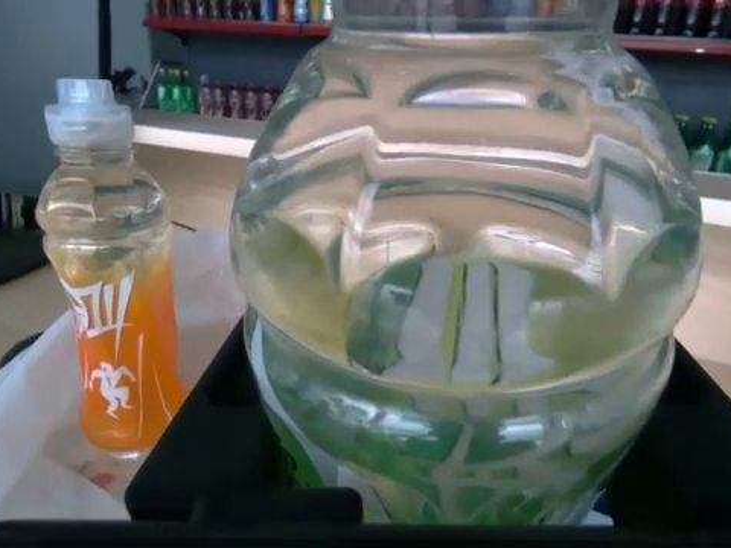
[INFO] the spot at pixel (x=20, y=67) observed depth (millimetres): 540
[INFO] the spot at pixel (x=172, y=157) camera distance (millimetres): 650
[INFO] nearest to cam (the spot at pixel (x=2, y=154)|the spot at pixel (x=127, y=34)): spot at pixel (x=2, y=154)
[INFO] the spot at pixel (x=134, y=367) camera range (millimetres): 309
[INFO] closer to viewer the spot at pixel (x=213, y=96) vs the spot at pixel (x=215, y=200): spot at pixel (x=215, y=200)
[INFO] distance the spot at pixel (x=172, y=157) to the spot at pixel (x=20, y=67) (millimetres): 171
